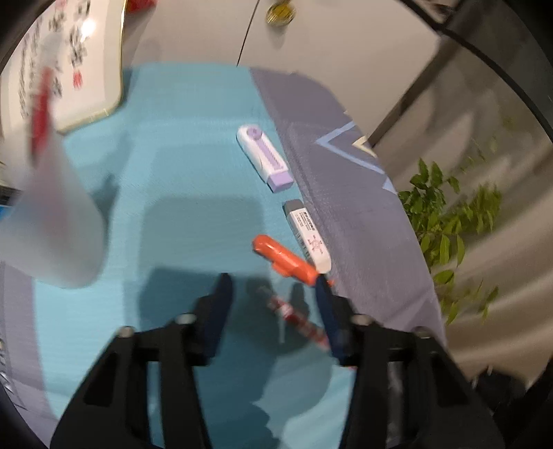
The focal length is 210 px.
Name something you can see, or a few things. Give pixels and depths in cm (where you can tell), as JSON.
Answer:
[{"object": "white pen cup", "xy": [52, 225]}, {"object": "white correction tape", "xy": [307, 235], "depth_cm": 16.0}, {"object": "purple-and-white eraser case", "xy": [264, 157], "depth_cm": 17.8}, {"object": "orange marker", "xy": [283, 255], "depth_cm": 14.4}]

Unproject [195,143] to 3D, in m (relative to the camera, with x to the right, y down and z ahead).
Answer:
(-0.077, -0.078, 0.179)

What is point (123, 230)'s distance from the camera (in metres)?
0.125

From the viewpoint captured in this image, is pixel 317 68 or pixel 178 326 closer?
pixel 178 326

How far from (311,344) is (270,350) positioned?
0.030m

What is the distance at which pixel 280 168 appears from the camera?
0.585 ft

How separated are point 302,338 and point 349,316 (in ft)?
0.220

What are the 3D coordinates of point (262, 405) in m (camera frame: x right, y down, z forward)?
(-0.010, 0.117, 0.101)

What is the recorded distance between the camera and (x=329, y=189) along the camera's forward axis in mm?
205

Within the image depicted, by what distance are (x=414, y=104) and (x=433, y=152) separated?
0.203 meters

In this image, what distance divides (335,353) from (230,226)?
114 mm

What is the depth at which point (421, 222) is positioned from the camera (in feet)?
1.392

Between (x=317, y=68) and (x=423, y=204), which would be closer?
(x=423, y=204)

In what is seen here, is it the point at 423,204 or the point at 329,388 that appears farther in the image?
the point at 423,204

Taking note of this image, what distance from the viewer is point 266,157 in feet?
0.587

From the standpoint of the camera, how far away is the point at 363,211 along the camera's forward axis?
208 millimetres

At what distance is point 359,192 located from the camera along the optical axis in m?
0.220

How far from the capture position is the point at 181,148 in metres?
0.172
